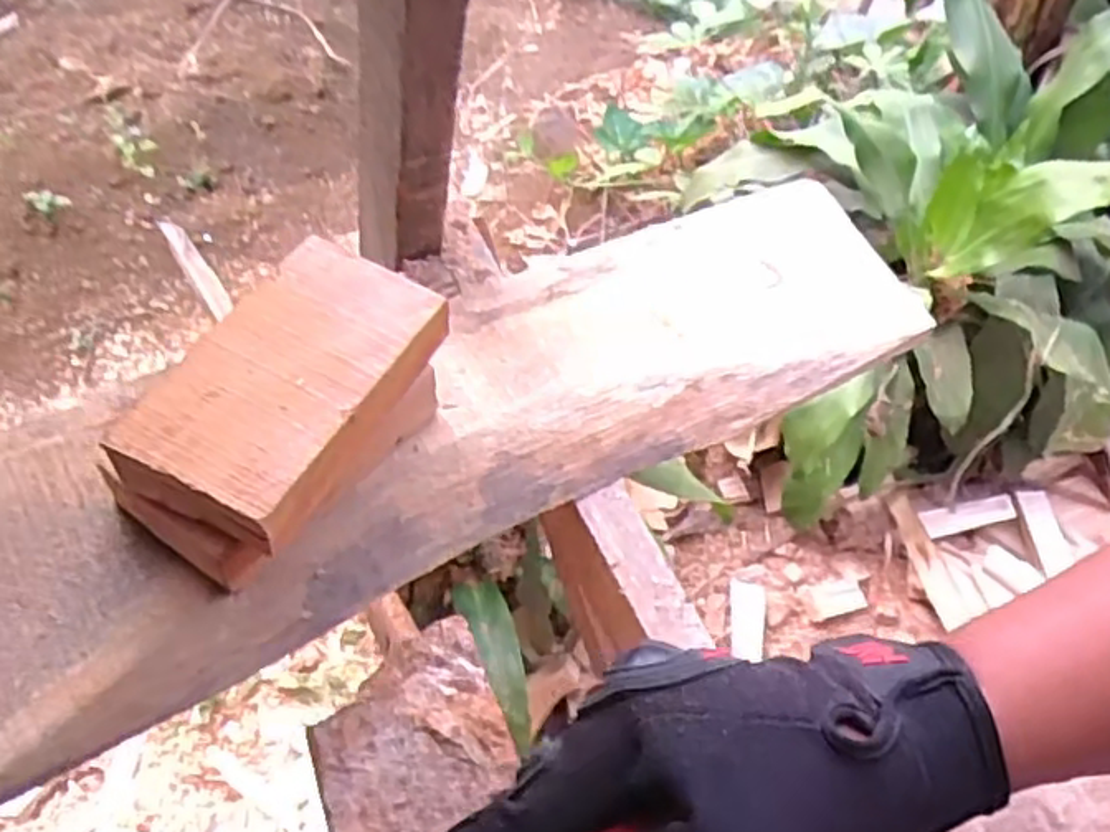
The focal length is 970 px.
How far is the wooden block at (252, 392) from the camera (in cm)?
49.9
